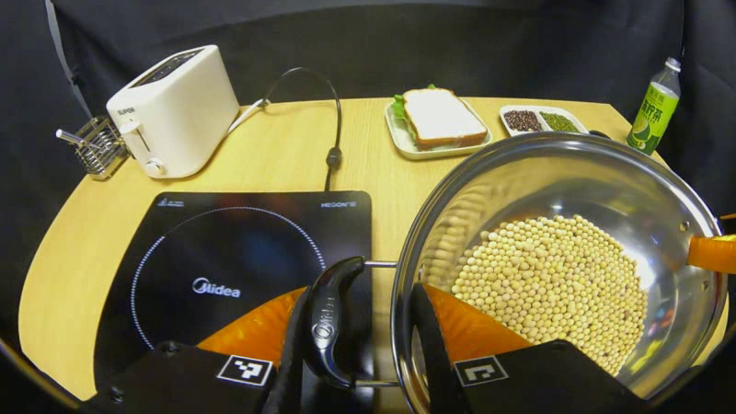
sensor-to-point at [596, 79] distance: 50.6 centimetres
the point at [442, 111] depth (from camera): 40.6 centimetres
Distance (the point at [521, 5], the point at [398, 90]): 35.5 centimetres
